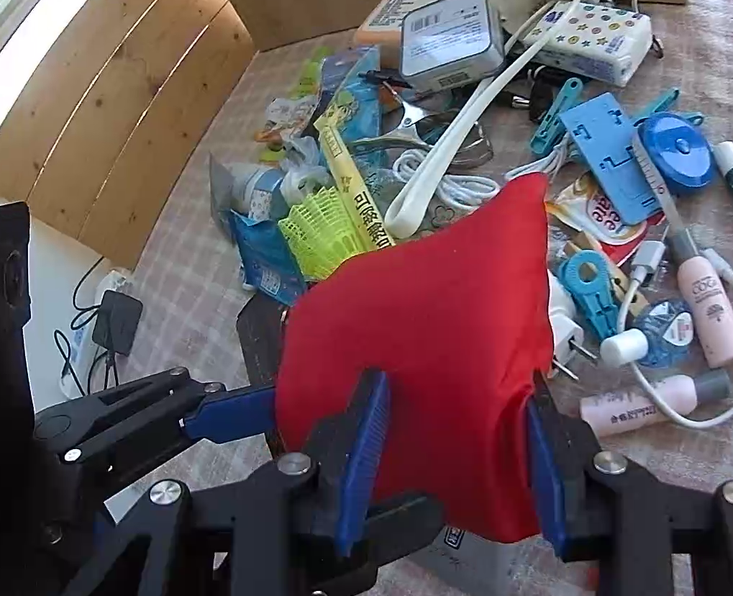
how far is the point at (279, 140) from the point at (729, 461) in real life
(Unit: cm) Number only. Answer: 42.5
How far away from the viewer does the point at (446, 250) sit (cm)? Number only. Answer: 12.4
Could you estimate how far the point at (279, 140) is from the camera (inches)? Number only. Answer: 15.8
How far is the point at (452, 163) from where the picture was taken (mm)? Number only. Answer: 279
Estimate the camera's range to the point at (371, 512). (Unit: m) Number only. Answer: 0.094
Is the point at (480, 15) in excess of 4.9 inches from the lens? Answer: Yep.
